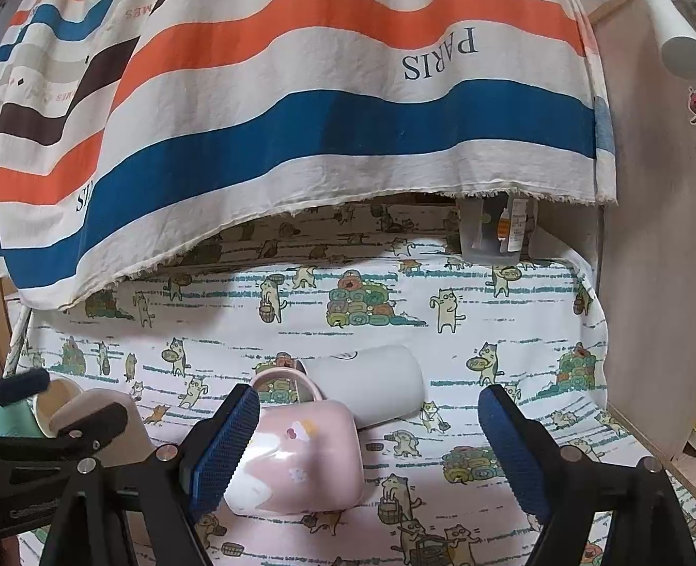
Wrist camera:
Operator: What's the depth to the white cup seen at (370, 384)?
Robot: 274 mm
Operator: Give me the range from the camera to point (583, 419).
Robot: 265 mm
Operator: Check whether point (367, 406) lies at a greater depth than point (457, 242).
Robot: No
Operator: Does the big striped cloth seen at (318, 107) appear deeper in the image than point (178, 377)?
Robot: No
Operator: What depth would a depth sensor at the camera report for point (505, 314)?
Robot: 334 mm
